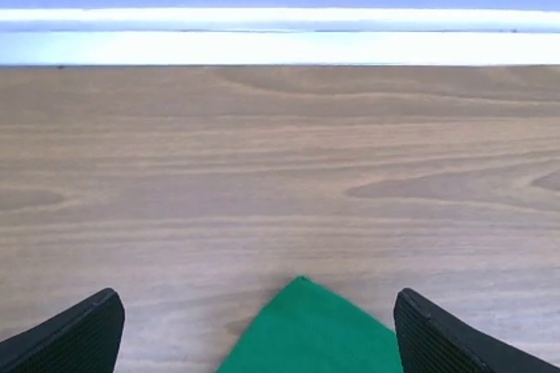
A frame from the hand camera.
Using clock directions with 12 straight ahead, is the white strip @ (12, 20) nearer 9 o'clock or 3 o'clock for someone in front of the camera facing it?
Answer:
3 o'clock
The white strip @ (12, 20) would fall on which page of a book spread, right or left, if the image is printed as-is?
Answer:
Left
